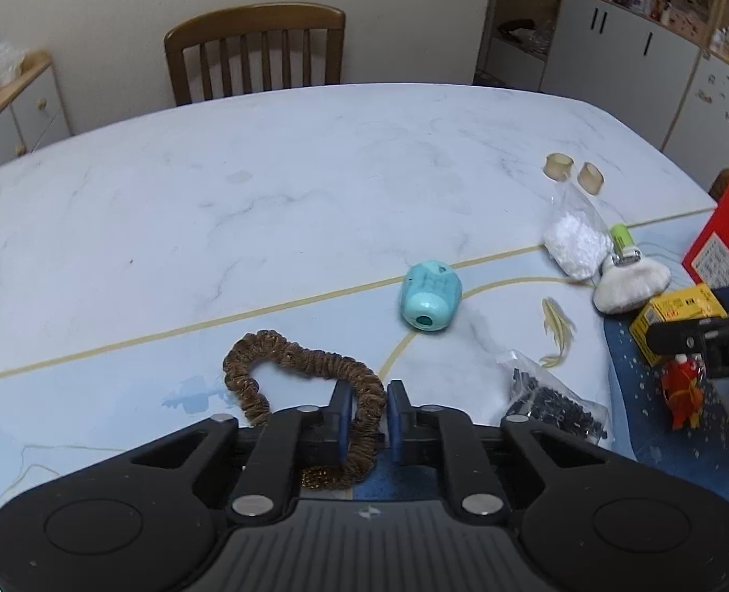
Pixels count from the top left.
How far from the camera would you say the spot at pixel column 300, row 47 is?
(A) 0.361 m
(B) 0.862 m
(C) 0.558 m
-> B
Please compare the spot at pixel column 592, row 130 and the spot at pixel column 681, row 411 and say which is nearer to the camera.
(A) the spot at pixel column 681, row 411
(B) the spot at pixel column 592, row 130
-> A
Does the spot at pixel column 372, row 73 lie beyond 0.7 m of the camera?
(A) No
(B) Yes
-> B
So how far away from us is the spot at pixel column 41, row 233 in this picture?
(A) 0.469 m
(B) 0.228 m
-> B
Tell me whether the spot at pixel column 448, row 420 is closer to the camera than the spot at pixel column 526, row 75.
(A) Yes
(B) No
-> A
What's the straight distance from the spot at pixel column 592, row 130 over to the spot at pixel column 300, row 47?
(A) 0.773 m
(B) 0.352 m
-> A
